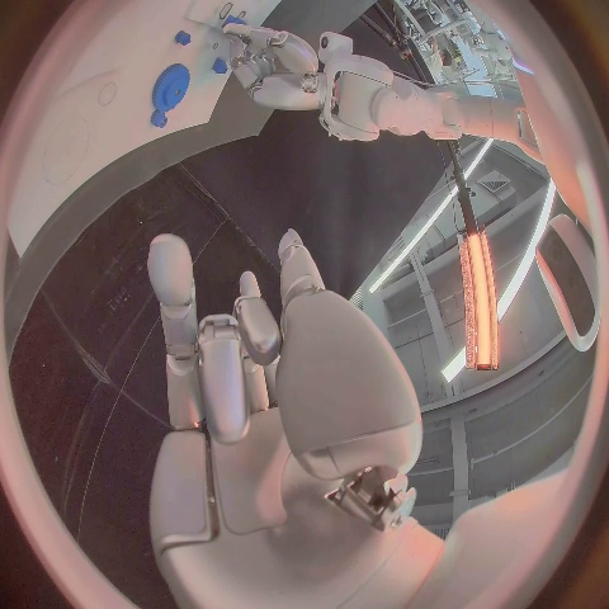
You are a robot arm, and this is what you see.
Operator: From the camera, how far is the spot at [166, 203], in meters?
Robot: Depth: 0.60m.
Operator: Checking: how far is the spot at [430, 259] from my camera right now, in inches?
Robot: Its depth is about 102in.
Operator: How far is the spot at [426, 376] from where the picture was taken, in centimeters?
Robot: Close to 201cm.
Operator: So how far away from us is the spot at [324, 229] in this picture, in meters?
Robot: 1.07m, roughly.
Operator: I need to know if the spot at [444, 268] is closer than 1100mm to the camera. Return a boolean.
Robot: false
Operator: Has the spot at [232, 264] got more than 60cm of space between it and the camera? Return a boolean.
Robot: true
